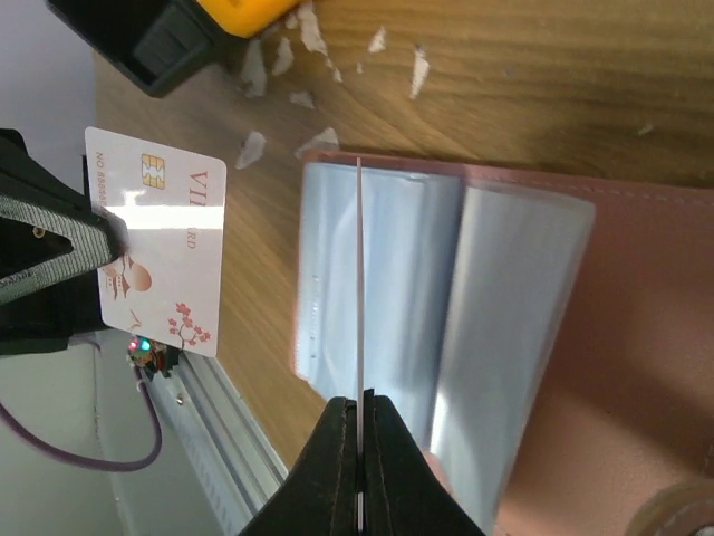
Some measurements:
From the viewpoint of this photo, the spot at x=683, y=248 is 3.6 inches away.
Looking through the camera, the spot at x=262, y=257 is about 9.4 inches away.
The spot at x=683, y=477 lies at roughly 3.8 inches from the camera.
